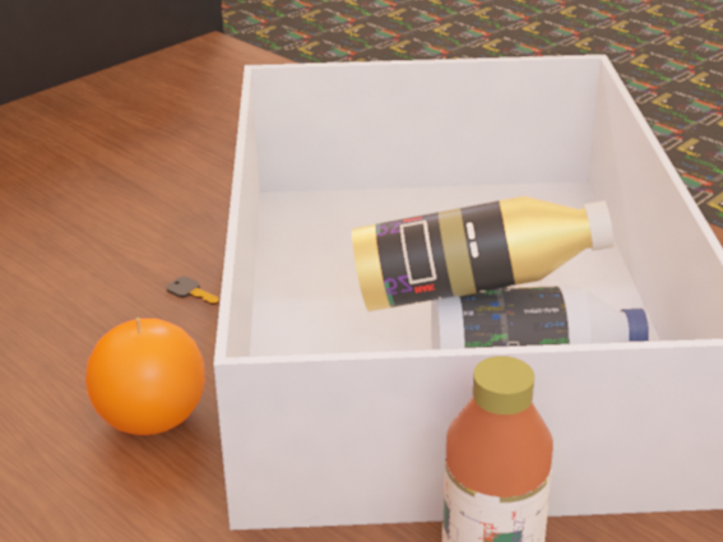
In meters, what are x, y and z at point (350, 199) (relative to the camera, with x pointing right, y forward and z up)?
(-0.010, 0.978, 0.062)

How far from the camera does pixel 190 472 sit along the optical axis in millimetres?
702

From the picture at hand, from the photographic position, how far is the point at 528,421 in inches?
22.09

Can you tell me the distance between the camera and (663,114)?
2.513 metres

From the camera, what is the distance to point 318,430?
0.624m

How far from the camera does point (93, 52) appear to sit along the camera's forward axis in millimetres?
1213

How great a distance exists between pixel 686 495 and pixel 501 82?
40.8 cm

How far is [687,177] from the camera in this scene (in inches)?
89.15

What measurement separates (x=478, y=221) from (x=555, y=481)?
6.46 inches

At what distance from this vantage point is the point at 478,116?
960mm

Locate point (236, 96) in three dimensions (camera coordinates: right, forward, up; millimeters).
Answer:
(-129, 1169, 181)

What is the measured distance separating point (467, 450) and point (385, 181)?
45.8 cm

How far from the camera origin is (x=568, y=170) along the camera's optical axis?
993 millimetres

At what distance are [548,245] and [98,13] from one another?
2.252 feet

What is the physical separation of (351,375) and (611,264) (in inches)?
13.86

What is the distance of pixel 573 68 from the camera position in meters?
0.940

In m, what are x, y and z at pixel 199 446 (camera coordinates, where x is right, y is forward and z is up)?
(-0.102, 0.721, -0.111)

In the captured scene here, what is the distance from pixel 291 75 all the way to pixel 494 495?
472 millimetres
